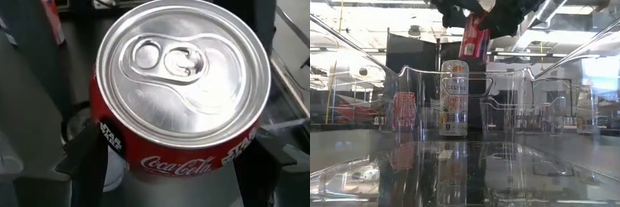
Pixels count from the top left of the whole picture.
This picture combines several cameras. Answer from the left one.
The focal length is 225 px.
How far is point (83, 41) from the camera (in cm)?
50.8
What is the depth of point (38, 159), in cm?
34.6
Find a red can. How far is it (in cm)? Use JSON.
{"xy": [180, 86], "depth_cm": 6.9}
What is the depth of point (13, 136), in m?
0.367
